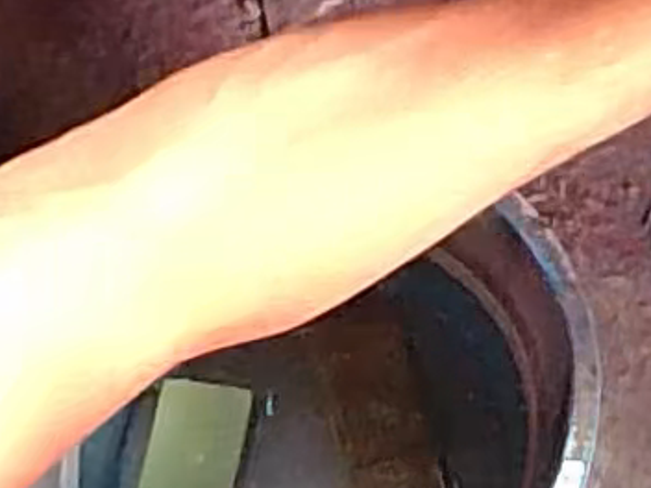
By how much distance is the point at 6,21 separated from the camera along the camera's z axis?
89.1 cm

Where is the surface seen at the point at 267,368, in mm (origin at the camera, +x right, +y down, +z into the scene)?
(-29, 68, 631)

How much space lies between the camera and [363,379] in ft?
2.053

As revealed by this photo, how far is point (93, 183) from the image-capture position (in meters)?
0.356

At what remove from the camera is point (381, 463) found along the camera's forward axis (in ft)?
2.011

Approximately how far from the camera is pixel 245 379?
62.2cm

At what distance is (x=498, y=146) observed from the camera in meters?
0.353

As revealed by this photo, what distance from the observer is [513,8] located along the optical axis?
35.9cm

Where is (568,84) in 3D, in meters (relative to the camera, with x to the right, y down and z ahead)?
(0.076, -0.050, 0.351)

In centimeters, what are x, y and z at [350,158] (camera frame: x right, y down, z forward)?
(0.9, -2.6, 35.3)

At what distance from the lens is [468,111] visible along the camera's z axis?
35.4 cm

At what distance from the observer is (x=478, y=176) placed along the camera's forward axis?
355mm
